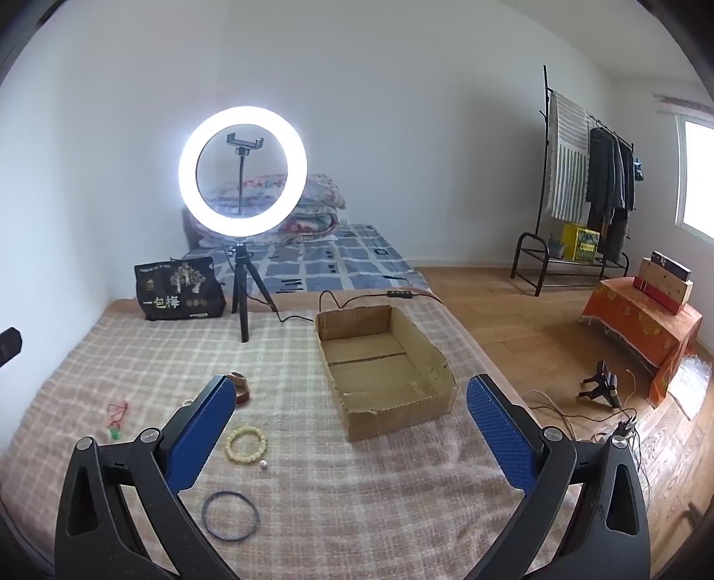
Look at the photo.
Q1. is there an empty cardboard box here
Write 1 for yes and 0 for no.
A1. 1

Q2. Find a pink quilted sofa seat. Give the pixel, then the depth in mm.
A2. I can't see the pink quilted sofa seat here.

